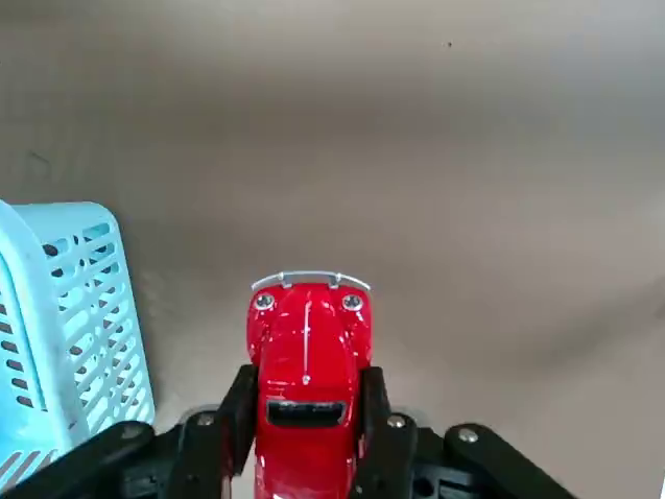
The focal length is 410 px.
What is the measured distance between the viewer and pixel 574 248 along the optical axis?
1.370ft

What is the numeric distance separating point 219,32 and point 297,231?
0.629 ft

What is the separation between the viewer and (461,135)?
15.29 inches

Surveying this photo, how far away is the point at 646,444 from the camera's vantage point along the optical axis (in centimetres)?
47.6

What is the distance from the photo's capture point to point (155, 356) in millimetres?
431

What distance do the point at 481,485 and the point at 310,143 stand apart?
339 millimetres

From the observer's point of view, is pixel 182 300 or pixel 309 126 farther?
pixel 182 300

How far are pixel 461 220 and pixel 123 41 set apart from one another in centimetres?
35.6

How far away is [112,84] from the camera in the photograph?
36.8 cm

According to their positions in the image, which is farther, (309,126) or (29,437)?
(29,437)

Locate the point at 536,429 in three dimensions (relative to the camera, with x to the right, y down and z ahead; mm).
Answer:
(239, 212, 468)

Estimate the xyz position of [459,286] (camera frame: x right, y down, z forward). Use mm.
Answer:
(134, 39, 423)

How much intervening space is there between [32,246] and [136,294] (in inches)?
7.49

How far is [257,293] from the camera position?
0.153m

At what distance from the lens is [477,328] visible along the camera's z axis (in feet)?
1.428

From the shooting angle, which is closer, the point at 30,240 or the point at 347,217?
the point at 30,240

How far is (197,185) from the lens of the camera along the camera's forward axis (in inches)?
15.40

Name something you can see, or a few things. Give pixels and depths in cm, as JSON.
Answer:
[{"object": "glossy red rounded toy car", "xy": [307, 417], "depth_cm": 12.5}]
